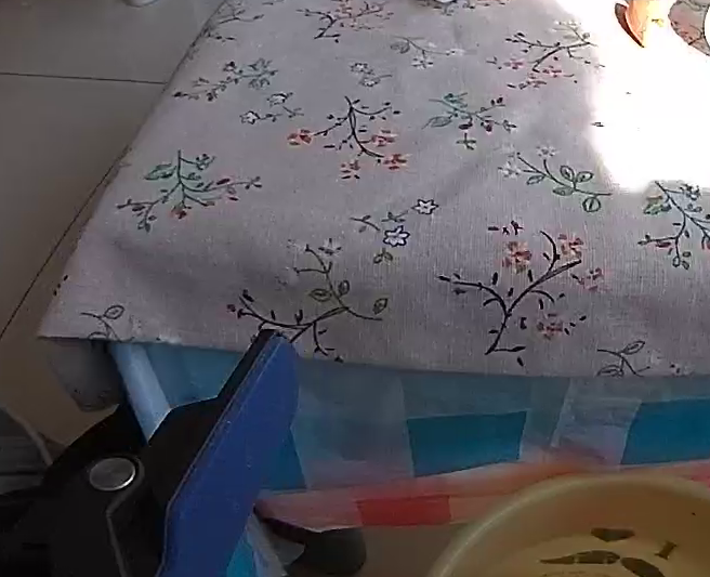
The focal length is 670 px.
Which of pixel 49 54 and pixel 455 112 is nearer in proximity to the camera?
pixel 455 112

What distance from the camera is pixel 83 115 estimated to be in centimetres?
106.6

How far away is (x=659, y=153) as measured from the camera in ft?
0.839

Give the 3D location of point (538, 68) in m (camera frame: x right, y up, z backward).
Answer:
(0.089, 0.108, -0.307)

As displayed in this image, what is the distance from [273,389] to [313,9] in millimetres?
301

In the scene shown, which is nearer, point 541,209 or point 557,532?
point 541,209

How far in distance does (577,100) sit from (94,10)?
4.460 ft

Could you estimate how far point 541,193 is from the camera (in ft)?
0.799

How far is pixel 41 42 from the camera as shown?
1.255 metres

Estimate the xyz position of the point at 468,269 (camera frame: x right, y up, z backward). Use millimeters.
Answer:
(39, 7, -227)

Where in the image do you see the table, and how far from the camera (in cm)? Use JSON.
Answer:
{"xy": [468, 173], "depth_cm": 25.4}

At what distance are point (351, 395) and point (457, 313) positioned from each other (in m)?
0.075

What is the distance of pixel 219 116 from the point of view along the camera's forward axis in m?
0.291

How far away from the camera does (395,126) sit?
0.281 meters

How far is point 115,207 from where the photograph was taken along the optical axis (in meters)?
0.254

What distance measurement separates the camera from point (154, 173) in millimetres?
265

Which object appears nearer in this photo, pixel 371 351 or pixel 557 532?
pixel 371 351

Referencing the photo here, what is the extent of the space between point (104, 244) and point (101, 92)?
98.8cm
